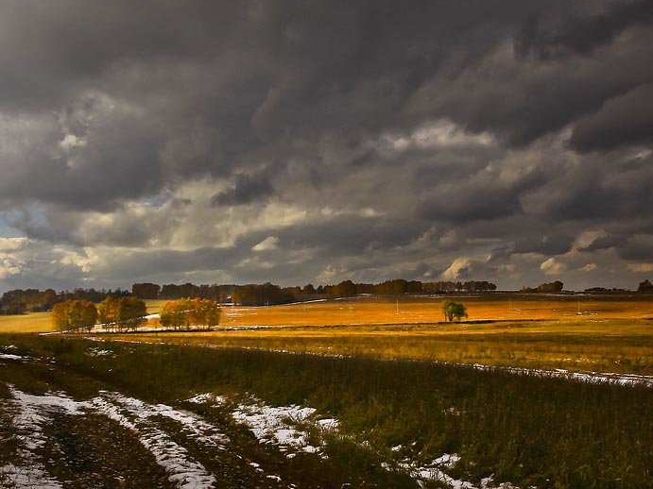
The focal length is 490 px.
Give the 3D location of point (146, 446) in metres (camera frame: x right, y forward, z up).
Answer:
(-4.52, 12.08, -5.11)

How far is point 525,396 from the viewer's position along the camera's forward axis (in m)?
14.3

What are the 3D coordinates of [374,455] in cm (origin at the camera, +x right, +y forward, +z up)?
(109, 1082, -477)

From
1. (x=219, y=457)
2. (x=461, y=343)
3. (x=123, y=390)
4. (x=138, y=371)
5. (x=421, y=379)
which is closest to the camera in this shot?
(x=219, y=457)

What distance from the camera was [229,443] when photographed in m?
12.6

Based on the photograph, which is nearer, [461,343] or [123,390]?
[123,390]

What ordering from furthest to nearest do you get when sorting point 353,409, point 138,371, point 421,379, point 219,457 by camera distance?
point 138,371
point 421,379
point 353,409
point 219,457

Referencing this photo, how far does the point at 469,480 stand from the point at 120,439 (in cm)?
900

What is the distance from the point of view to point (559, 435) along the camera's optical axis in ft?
33.6

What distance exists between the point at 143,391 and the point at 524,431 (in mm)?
16070

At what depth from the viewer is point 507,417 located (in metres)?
11.6

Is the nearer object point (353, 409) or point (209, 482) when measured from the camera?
point (209, 482)

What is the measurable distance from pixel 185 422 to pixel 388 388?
6.41 meters

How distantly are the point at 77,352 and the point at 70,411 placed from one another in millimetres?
19470

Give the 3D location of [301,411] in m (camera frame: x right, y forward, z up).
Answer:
(-0.77, 15.17, -5.27)

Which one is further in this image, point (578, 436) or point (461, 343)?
point (461, 343)

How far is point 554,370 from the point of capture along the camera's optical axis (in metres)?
31.1

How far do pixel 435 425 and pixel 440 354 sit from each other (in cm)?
3309

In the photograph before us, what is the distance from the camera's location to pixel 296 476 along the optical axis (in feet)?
33.6

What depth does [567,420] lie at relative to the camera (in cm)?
1113

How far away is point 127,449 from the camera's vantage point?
11888 mm

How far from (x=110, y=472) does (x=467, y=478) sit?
747 cm

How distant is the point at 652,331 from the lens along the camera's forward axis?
73748 millimetres
